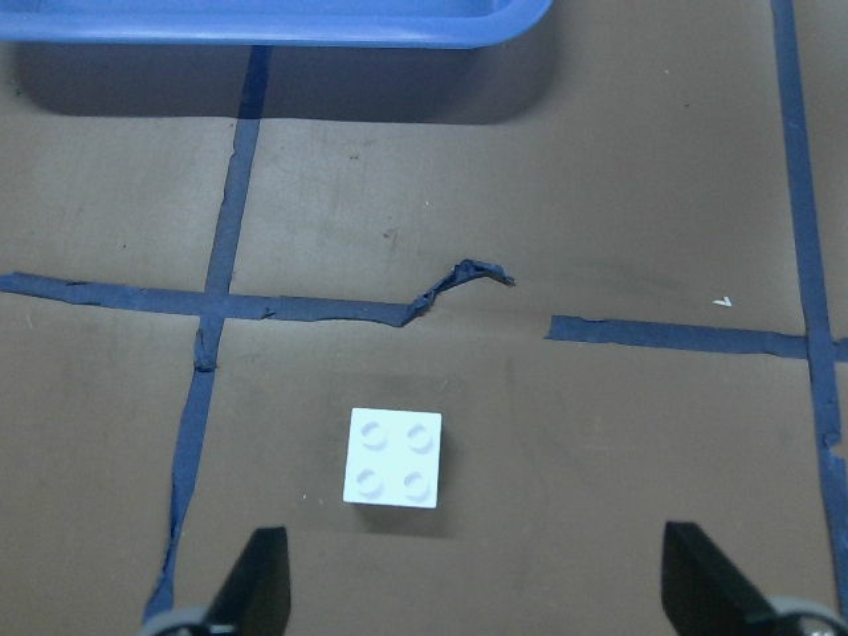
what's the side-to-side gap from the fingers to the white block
Left: 0.9 inches.
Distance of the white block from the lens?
8.4 inches.
